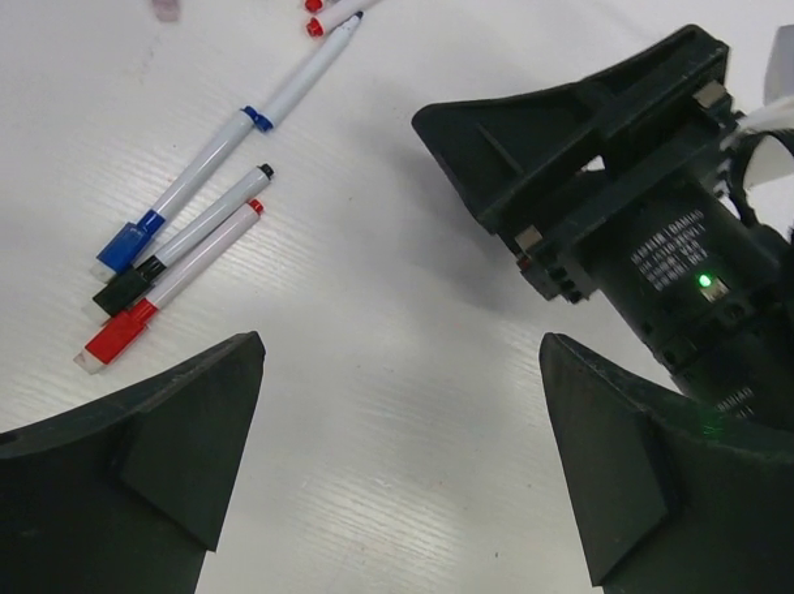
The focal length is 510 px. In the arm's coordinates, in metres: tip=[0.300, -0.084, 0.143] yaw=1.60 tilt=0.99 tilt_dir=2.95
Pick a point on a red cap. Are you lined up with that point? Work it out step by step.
Red cap: pixel (125, 327)
Spot straight below the gripper: (332, 335)
Error right in the image ≈ -0.098 m
Error up in the image ≈ 0.006 m
Image right, in the arm's axes = (cos(yaw), sin(yaw)) = (cos(1.60), sin(1.60)) = (-0.029, 1.000)
Image up, in the arm's axes = (-sin(yaw), cos(yaw)) = (-1.000, -0.029)
Move = error right × image right + error up × image up = -0.098 × (-0.029, 1.000) + 0.006 × (-1.000, -0.029) = (-0.003, -0.098) m
Target = tip + move = (0.300, -0.084) + (-0.003, -0.098) = (0.297, -0.182) m
Length of the move = √((-0.003)² + (-0.098)²) = 0.098 m
Lined up (within 0.02 m)? 0.098 ≥ 0.02, so no
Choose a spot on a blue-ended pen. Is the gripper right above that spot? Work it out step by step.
Blue-ended pen: pixel (128, 242)
Spot straight below the gripper: (332, 335)
Error right in the image ≈ -0.097 m
Error up in the image ≈ 0.045 m
Image right, in the arm's axes = (cos(yaw), sin(yaw)) = (cos(1.60), sin(1.60)) = (-0.029, 1.000)
Image up, in the arm's axes = (-sin(yaw), cos(yaw)) = (-1.000, -0.029)
Move = error right × image right + error up × image up = -0.097 × (-0.029, 1.000) + 0.045 × (-1.000, -0.029) = (-0.042, -0.098) m
Target = tip + move = (0.300, -0.084) + (-0.042, -0.098) = (0.258, -0.182) m
Length of the move = √((-0.042)² + (-0.098)²) = 0.107 m
Lined up (within 0.02 m)? 0.107 ≥ 0.02, so no
